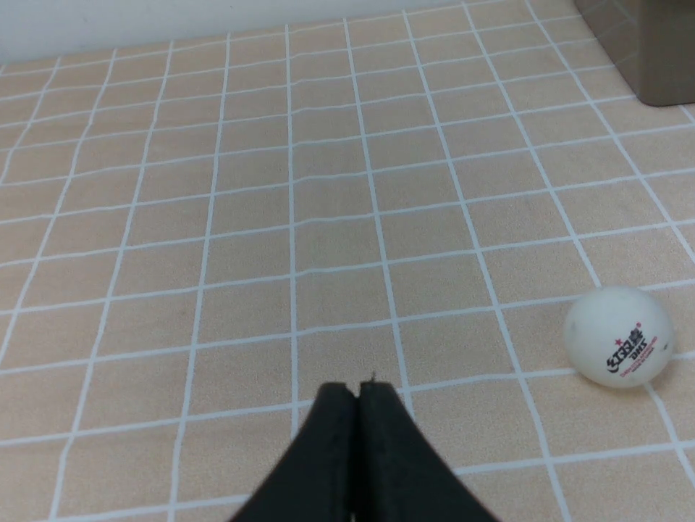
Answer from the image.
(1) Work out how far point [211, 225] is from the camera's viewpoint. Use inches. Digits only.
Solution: 14.5
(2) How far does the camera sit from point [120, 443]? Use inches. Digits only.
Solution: 10.7
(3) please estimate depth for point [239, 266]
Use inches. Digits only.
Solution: 13.4
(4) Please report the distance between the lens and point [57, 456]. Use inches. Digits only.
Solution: 10.6
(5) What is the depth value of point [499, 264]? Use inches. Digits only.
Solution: 12.7
